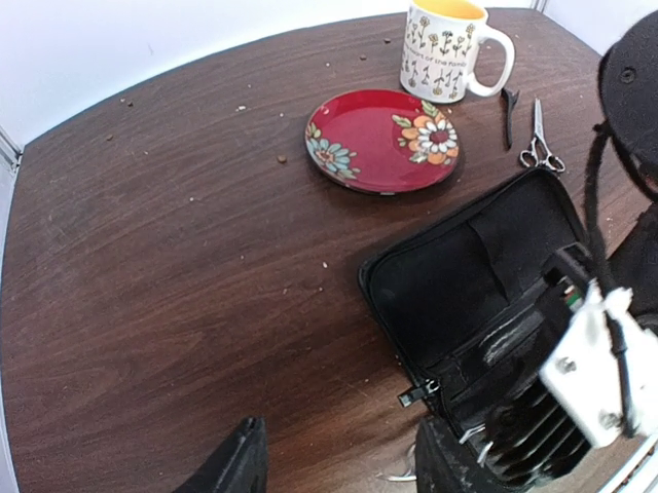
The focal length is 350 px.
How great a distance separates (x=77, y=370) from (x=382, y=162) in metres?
0.350

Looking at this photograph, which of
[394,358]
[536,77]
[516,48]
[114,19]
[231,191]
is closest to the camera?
[394,358]

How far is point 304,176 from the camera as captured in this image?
0.330 m

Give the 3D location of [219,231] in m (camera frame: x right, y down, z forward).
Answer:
(-0.108, -0.023, 0.302)

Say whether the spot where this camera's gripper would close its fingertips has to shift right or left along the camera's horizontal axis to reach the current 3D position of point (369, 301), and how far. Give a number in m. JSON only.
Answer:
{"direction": "right", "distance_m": 0.021}

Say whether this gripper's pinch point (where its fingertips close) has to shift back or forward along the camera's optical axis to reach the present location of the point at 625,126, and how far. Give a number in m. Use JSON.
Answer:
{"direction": "back", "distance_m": 0.019}

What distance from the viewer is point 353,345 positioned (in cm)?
25.4

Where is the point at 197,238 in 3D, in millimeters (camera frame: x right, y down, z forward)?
(-128, -16, 299)

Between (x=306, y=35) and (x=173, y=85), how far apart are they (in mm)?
223

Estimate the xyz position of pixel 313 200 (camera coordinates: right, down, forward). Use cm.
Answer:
(-2.3, -5.1, 31.6)

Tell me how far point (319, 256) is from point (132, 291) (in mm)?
174

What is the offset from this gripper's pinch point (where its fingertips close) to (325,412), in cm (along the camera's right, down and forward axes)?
(-1.0, 5.9, 13.8)

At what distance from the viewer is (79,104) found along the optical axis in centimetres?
42.5

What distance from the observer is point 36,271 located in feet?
0.936

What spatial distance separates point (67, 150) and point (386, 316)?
0.484 m

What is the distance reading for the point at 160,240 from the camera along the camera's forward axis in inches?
11.76

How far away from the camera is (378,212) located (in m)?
0.309

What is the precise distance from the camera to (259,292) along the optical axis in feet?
0.901

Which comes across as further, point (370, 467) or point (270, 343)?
point (270, 343)

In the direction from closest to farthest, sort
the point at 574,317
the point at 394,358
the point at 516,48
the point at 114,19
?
the point at 574,317, the point at 394,358, the point at 114,19, the point at 516,48

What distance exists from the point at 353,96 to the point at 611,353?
354mm

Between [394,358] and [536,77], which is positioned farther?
[536,77]

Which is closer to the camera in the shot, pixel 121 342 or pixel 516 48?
pixel 121 342

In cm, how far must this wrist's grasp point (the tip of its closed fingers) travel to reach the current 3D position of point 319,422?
15.0

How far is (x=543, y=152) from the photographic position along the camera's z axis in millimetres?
350

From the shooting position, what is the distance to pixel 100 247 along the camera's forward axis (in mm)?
297

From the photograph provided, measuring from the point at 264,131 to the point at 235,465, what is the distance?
35.5cm
